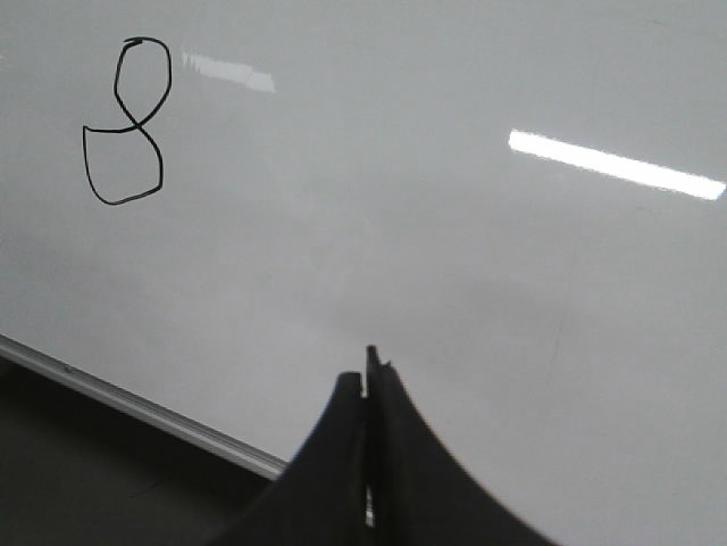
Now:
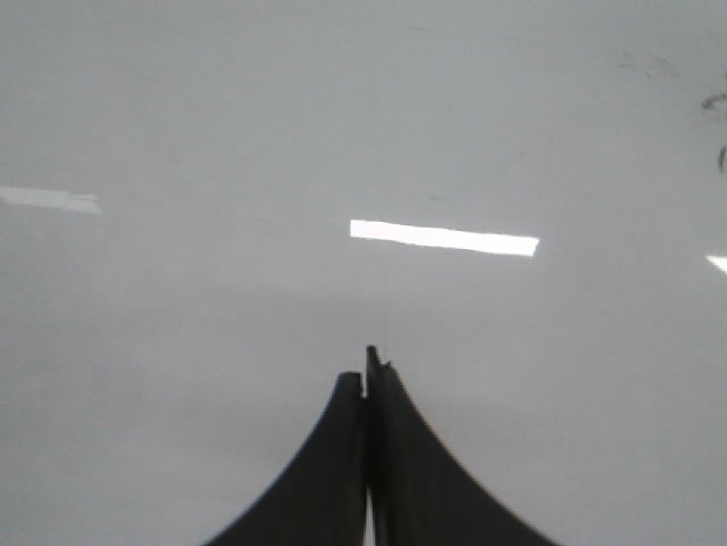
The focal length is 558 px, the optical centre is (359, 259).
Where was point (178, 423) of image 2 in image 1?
[361, 359]
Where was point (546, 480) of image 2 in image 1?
[689, 495]
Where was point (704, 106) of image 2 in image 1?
out of view
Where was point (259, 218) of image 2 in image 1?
[460, 199]
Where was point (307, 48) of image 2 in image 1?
[540, 36]
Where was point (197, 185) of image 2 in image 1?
[408, 159]
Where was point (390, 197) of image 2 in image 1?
[594, 201]
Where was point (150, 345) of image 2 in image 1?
[347, 291]
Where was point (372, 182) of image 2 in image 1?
[578, 183]
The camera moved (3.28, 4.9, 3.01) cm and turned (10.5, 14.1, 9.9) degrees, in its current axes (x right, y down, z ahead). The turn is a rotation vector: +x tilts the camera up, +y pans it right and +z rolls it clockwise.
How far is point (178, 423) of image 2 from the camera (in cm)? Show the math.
Same point in image 1: (361, 359)
Lens distortion: small
With the camera's turn undone = (361, 359) rotated by (-10.5, -14.1, -9.9) degrees = (246, 484)
Parallax in x = 246 - 178 = 68 px
Pixels from centre = 246 - 359 = -113 px
Depth = (focal length * move right - pixels from centre * move ahead) / parallax = (558 * 3.28 - (-113) * 3.01) / 68 = (1830.24 - (-340.13)) / 68 = 2170.37 / 68 = 31.9 cm
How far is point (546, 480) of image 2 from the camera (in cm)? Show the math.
Same point in image 1: (689, 495)
Lens distortion: small
With the camera's turn undone = (689, 495) rotated by (-10.5, -14.1, -9.9) degrees = (585, 540)
Parallax in y = 540 - 480 = 60 px
Pixels from centre = 540 - 259 = 281 px
Depth = (focal length * move down - pixels from centre * move ahead) / parallax = (558 * 4.9 - 281 * 3.01) / 60 = (2734.2 - 845.81) / 60 = 1888.39 / 60 = 31.5 cm
